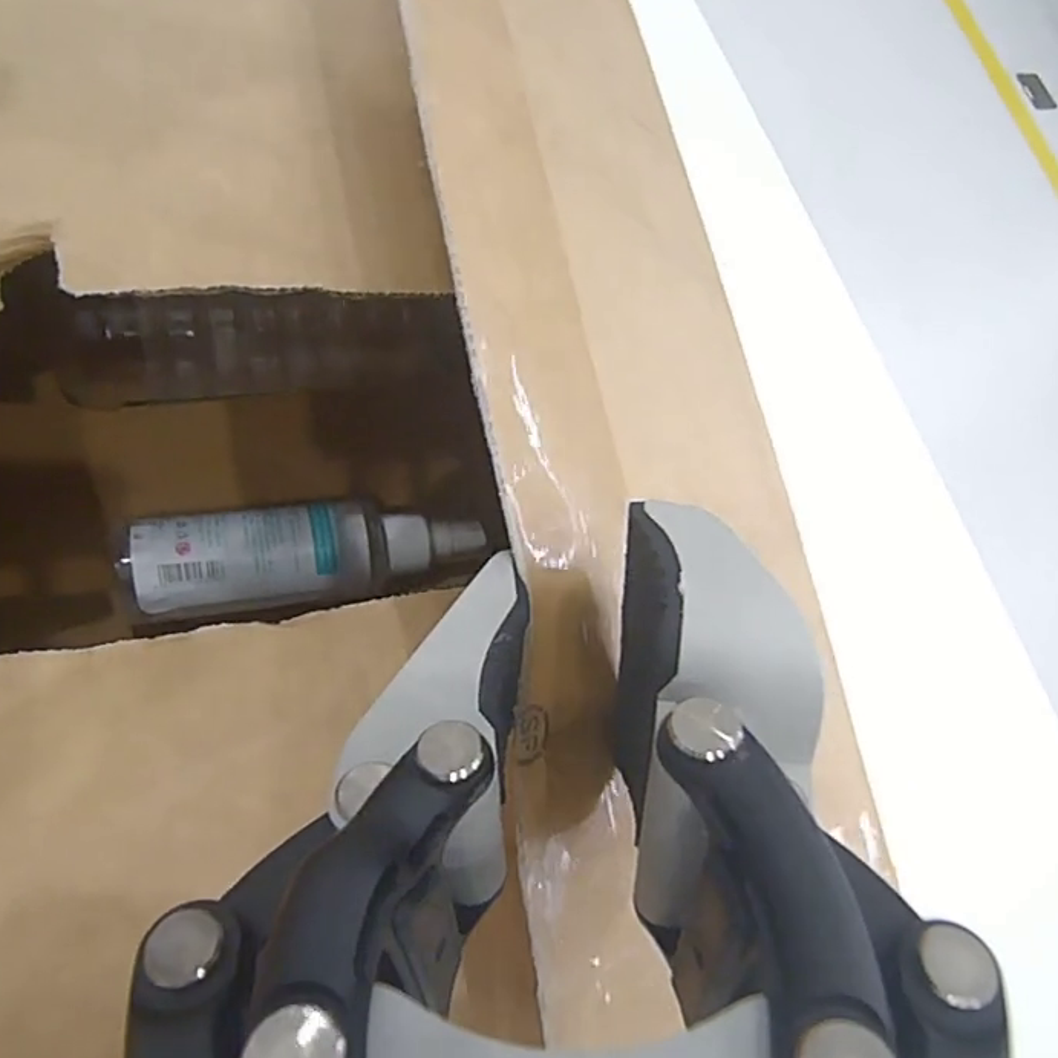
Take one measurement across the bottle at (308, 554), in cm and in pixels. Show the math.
True size: about 13.5 cm
Opposite edges: (118, 572), (486, 539)
Size in the image = sqrt((486 - 118)^2 + (572 - 539)^2) = 369 px
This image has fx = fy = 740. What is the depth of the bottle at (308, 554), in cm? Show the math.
Distance = focal length * true size / size in the image = 740 * 13.5 / 369 = 27.1 cm
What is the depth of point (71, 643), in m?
0.26
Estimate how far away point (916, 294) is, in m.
1.48
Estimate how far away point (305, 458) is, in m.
0.31
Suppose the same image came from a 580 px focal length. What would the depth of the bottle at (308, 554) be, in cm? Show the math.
Distance = focal length * true size / size in the image = 580 * 13.5 / 369 = 21.2 cm
